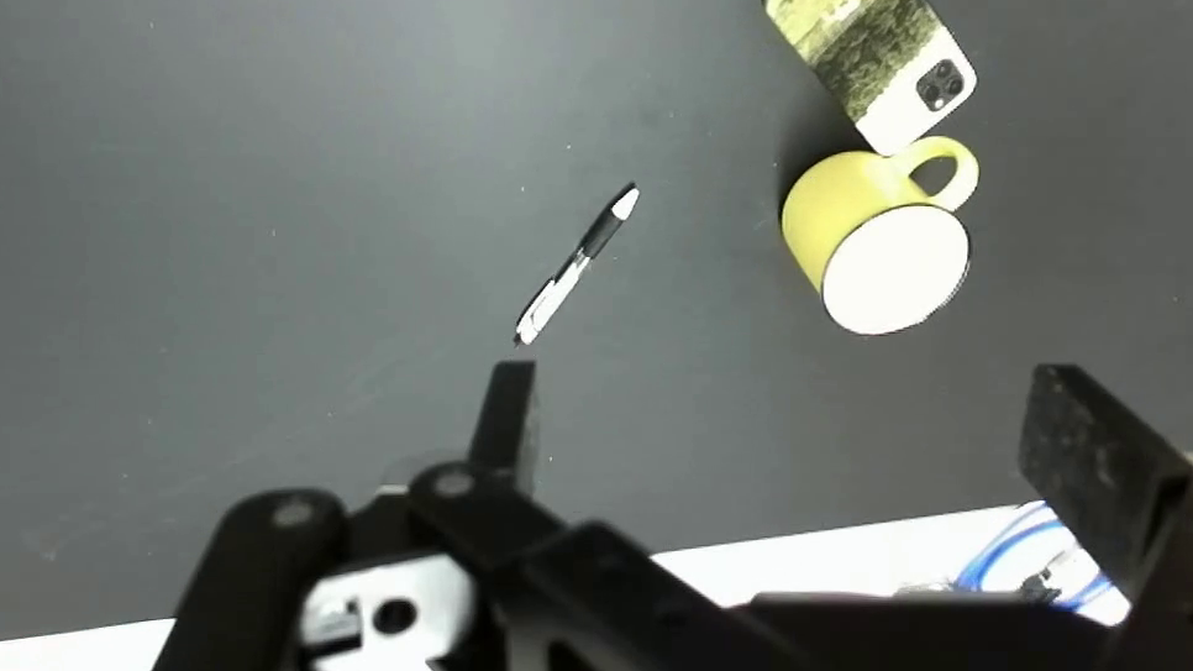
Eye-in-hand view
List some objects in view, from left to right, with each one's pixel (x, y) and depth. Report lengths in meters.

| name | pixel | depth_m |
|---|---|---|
| black and white pen | [555, 291] | 0.606 |
| yellow mug | [882, 253] | 0.538 |

